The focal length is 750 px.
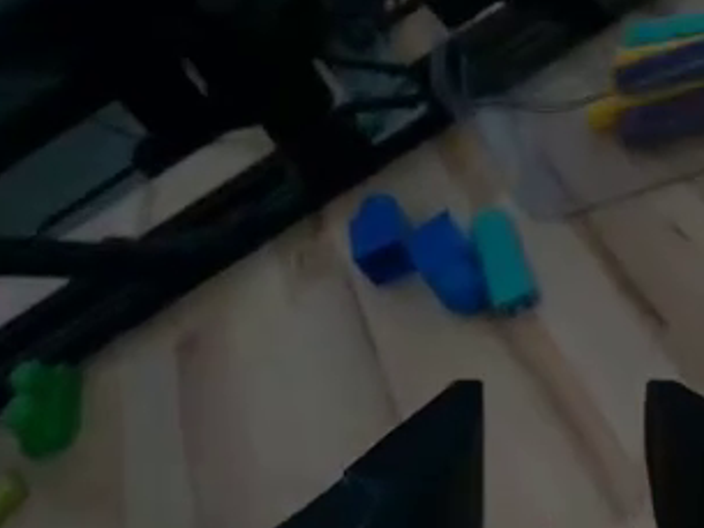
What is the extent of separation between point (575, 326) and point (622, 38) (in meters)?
0.249

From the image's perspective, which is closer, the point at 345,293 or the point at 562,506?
the point at 562,506

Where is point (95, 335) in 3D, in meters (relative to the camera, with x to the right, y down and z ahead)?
(-0.187, 0.054, 0.610)

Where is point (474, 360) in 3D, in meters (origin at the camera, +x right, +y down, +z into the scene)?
(0.068, 0.054, 0.413)

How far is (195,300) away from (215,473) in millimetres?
160

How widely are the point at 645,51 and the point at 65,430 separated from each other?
46.6 centimetres

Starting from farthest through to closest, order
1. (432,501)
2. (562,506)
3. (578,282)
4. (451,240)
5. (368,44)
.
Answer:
(368,44), (451,240), (578,282), (562,506), (432,501)

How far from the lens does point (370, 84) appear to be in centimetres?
58.5

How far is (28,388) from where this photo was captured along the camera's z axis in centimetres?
55.5

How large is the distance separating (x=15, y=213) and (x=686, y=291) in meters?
0.775

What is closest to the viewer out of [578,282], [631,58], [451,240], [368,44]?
[578,282]

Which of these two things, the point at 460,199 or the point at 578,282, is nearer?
the point at 578,282

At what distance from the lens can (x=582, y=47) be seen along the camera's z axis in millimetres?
540

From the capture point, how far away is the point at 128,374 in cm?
57.5

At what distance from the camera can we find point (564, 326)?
0.395 meters

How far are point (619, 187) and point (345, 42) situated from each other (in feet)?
1.096

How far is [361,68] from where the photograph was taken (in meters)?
0.592

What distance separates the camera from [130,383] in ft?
1.856

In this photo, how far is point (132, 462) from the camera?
51.2 cm

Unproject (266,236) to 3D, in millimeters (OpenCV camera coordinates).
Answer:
(-61, -20, 590)

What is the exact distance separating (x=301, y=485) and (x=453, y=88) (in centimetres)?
30.9

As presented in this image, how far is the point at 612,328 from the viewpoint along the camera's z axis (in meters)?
0.377

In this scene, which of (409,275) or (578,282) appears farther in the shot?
(409,275)
